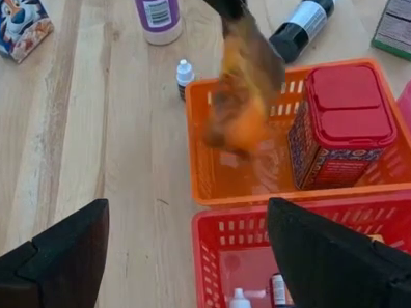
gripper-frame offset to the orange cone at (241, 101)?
1.8 inches to the right, then 0.4 inches up, then 4.8 inches forward.

